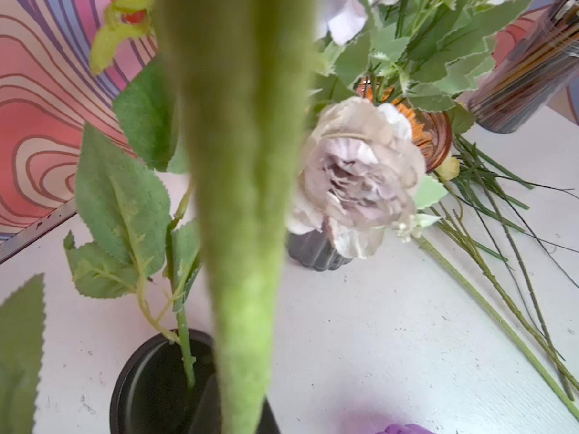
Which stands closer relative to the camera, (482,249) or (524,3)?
(524,3)

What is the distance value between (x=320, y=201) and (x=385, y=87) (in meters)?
0.113

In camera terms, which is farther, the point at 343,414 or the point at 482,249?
the point at 482,249

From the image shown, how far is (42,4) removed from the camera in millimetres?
261

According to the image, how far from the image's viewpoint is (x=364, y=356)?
1.292ft

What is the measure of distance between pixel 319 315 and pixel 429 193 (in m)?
0.270

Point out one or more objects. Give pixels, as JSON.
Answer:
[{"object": "black vase", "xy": [134, 400]}, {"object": "tall yellow flower", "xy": [234, 182]}]

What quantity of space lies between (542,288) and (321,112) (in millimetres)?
461

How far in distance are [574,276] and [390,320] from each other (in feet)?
0.843

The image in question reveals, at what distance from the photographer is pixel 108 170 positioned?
0.479 ft

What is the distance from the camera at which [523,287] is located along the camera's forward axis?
0.470m

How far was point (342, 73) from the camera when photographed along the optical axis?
162 mm

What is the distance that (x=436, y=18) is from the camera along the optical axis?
221 millimetres

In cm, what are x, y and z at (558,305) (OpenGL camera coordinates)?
(32.7, -10.3, -46.6)

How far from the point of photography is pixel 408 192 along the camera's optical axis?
0.473ft

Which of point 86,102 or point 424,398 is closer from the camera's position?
point 86,102

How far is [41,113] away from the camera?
317 mm

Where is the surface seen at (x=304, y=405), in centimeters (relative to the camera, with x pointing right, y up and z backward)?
(1.4, -19.3, -35.8)
